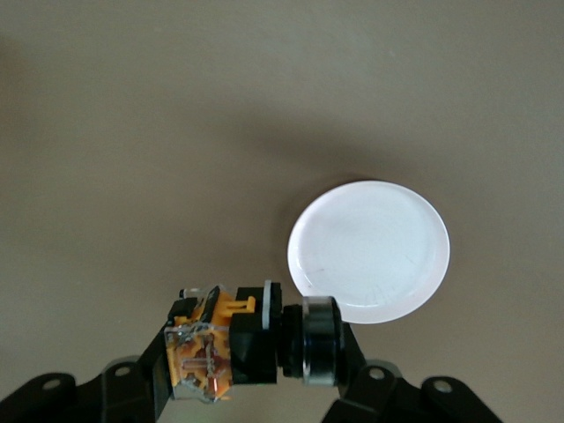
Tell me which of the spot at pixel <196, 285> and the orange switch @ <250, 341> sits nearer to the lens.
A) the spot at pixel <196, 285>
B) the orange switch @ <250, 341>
B
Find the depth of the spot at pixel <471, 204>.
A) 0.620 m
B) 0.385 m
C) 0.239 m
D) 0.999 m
B
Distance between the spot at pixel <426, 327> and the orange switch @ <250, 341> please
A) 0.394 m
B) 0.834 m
A
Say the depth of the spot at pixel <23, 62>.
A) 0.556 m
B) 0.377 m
B
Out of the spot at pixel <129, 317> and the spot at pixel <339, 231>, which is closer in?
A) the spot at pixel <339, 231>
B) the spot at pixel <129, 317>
A
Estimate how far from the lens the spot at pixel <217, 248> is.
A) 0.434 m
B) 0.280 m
A
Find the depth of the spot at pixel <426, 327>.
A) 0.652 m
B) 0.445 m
B
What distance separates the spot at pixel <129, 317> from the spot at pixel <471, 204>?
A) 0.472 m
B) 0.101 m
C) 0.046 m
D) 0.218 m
A
